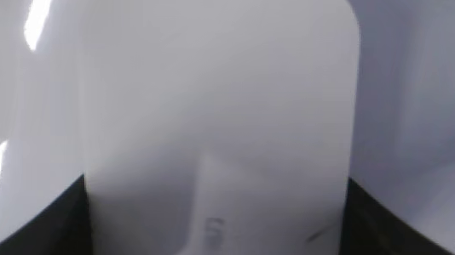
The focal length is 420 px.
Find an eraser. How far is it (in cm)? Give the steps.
Position in the image: (222, 131)
Opposite edges: (86, 148), (350, 148)
Size in the image = 350 − 86 = 264 px
Actual size ≈ 6.1 cm
Depth = focal length × actual size / size in the image = 420 × 6.1 / 264 = 9.7 cm
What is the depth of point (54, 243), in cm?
8.0
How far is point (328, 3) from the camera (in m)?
0.087
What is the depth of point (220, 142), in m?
0.097
